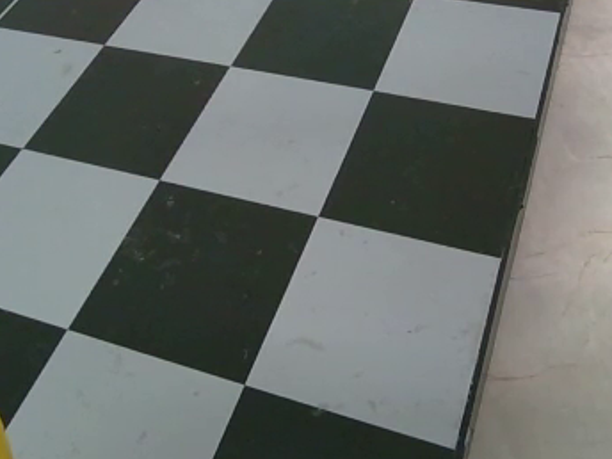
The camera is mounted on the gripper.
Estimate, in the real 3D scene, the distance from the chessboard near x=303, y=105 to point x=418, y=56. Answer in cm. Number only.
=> 3.3
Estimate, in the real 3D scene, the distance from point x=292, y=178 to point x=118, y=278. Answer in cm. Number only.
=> 4.3
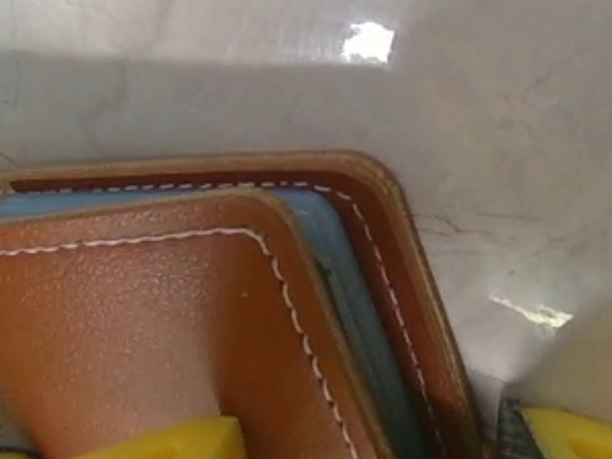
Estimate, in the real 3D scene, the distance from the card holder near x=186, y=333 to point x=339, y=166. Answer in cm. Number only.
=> 2.4
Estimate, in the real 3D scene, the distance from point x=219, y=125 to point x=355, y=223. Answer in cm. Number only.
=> 2.1
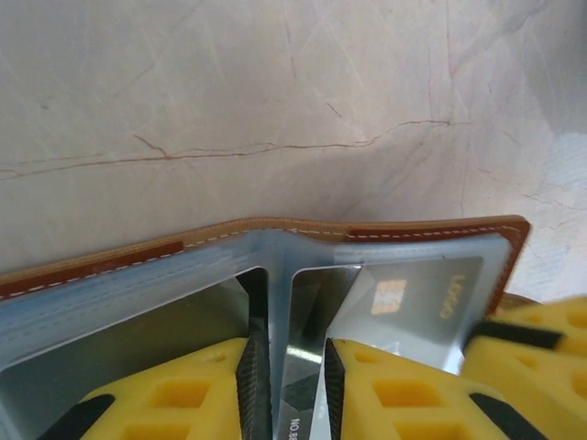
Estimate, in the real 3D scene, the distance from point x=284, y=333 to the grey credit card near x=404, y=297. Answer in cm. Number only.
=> 3.3
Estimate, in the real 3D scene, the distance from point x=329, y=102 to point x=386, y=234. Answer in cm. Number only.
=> 3.7
